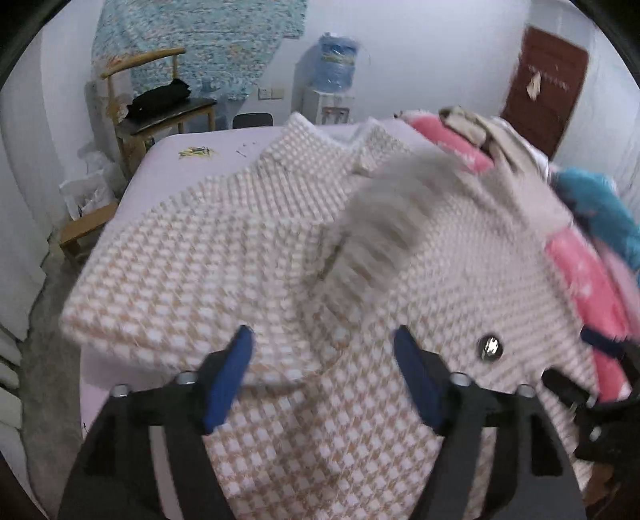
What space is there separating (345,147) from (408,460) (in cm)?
36.4

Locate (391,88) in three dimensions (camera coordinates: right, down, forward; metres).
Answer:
(0.499, -1.258, 1.325)

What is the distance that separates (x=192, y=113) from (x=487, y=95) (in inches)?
99.44

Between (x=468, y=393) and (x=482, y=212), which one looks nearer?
(x=468, y=393)

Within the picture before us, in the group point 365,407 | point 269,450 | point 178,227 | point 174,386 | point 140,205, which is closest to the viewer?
point 174,386

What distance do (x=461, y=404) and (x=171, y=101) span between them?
45.34 inches

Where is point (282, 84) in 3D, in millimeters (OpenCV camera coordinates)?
(-239, -1177, 1231)

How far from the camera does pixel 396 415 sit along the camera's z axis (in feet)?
0.45

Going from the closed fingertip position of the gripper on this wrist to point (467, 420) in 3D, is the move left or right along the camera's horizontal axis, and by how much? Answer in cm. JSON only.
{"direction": "right", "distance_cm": 4.4}

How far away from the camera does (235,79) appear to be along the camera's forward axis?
1071 millimetres

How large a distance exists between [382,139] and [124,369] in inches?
16.58

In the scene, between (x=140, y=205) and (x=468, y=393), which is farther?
(x=140, y=205)

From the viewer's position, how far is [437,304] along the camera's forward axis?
7.51 inches

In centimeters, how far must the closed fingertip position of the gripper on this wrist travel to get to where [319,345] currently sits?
1.8

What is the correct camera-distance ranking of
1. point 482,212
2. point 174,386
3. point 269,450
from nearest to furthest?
point 174,386, point 269,450, point 482,212

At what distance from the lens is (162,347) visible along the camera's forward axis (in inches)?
4.14

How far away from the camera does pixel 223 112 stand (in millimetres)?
1195

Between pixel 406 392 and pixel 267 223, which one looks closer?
pixel 406 392

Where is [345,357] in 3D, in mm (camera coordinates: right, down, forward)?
(18, 60, 161)

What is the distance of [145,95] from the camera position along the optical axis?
23.52 inches

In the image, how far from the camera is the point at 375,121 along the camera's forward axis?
34.6 centimetres

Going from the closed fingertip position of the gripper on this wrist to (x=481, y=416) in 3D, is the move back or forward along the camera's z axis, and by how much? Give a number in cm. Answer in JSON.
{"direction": "back", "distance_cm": 7.7}

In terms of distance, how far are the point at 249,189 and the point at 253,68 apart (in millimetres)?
1409

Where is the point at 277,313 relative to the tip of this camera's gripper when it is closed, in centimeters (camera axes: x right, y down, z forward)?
(-2.7, -0.6, 2.6)

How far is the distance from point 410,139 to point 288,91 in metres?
1.29

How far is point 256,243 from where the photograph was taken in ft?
0.60

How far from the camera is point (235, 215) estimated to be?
7.81 inches
